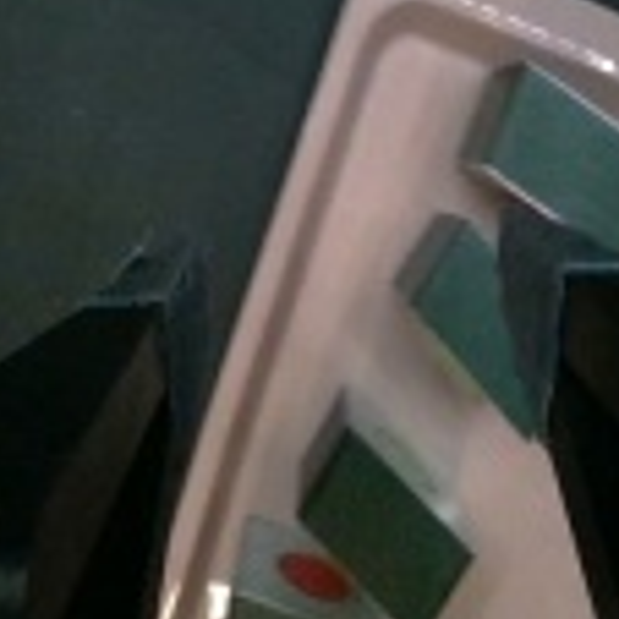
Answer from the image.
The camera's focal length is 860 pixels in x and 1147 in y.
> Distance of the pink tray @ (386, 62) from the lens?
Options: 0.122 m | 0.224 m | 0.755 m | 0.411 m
0.224 m
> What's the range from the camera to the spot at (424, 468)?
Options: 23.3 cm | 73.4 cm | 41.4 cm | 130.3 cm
23.3 cm
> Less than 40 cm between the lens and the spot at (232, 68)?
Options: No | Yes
Yes
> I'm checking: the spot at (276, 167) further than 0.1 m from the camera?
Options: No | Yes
Yes
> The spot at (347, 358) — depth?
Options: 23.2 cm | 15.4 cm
23.2 cm
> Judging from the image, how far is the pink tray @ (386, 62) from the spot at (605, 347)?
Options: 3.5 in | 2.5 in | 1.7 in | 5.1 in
5.1 in
